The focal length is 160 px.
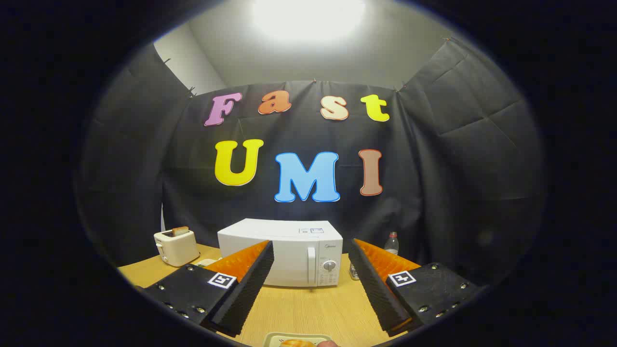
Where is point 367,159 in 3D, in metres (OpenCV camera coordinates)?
(0.310, -0.133, 0.851)

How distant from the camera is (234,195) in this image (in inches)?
31.00

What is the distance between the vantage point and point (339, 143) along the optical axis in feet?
2.843

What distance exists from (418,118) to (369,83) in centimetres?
55.4

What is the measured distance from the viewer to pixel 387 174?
838mm

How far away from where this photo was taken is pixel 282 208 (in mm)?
806

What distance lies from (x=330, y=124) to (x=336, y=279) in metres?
0.890

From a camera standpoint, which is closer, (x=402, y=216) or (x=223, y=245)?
(x=223, y=245)

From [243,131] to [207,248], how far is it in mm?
813

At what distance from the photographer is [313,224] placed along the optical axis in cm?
59.1

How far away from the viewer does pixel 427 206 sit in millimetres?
676

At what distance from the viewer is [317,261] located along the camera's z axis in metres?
0.409

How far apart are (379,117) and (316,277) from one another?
1053 mm

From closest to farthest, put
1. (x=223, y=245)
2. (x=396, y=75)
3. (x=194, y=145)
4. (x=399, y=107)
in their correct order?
(x=223, y=245) → (x=194, y=145) → (x=399, y=107) → (x=396, y=75)

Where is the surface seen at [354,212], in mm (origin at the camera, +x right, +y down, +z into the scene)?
(221, 200, 811)

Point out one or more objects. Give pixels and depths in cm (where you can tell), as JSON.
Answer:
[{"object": "bottle", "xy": [392, 243], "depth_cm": 48.2}, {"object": "white microwave", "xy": [282, 253], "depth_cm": 40.1}, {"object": "toaster", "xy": [176, 246]}]

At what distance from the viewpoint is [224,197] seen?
777 mm

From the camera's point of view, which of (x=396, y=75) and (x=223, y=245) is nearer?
(x=223, y=245)
